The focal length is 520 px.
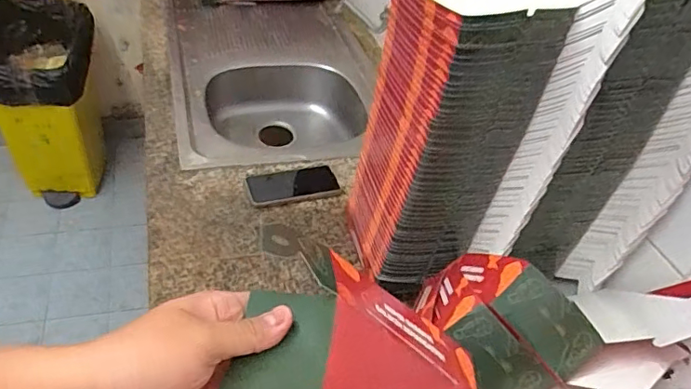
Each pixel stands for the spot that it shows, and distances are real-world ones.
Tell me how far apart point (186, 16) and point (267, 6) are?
0.809 feet

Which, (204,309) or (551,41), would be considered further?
(551,41)

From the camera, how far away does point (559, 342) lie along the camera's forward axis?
53.8cm

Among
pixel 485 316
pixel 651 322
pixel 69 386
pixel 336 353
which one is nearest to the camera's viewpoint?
pixel 69 386

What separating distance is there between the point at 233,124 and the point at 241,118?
0.024 m

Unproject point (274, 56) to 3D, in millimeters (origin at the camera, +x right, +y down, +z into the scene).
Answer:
(-181, -345, 1317)

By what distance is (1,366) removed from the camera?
0.902ft

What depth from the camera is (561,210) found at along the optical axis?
0.686 meters

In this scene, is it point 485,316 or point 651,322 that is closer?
point 485,316

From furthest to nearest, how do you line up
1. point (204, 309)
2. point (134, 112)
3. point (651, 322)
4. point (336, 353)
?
point (134, 112) → point (651, 322) → point (336, 353) → point (204, 309)

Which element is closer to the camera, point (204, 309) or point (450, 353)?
point (204, 309)

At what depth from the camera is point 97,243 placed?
187.6cm

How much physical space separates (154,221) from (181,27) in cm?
73.7

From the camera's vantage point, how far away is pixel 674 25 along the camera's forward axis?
0.537 metres

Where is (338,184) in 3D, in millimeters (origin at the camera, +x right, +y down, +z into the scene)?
(-16, -17, 957)

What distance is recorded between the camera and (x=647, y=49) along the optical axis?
1.780 feet

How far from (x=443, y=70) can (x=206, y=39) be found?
40.22 inches

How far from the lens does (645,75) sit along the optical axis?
565mm

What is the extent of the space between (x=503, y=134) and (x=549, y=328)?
21.5 cm

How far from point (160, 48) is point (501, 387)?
110.1cm

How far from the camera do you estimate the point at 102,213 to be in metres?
1.925

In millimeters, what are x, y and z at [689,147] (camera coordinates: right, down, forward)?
(364, -49, 606)

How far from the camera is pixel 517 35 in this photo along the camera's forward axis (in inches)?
20.72
